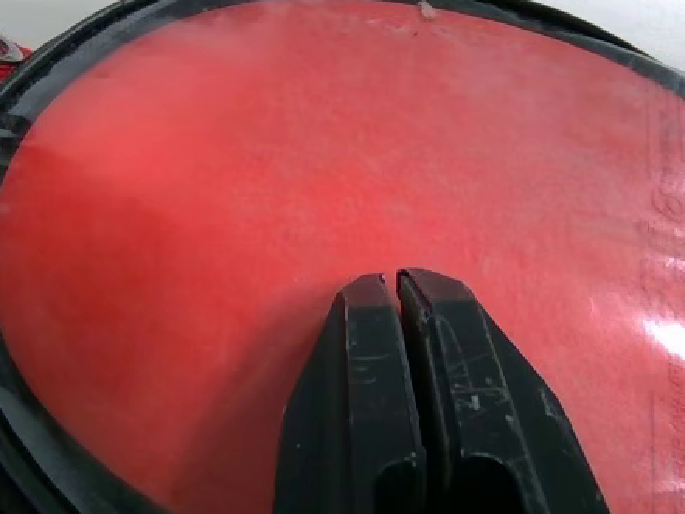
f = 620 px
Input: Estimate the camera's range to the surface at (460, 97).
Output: 5.9 in
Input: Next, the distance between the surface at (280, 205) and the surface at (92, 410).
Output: 2.0 in
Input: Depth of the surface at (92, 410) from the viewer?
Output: 3.6 in
